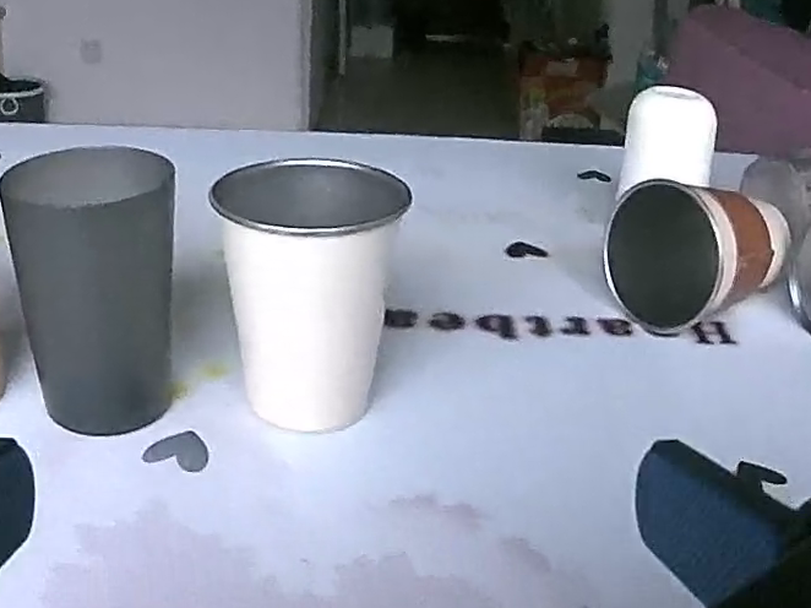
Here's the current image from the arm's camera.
<question>A person faces the camera. To push the white cup at (674, 128) toward the dark grey cup at (88, 216), which way should they slide it, their right or left?</question>
<answer>right</answer>
<question>If a ripple spread out evenly in all directions from the camera, which object would it pass second, the dark grey cup at (88, 216) or the white cup at (674, 128)?</question>
<answer>the white cup</answer>
<question>If you stood opposite the camera facing the lens, which side is the white cup at (674, 128) on, right or left?</question>
<answer>left</answer>
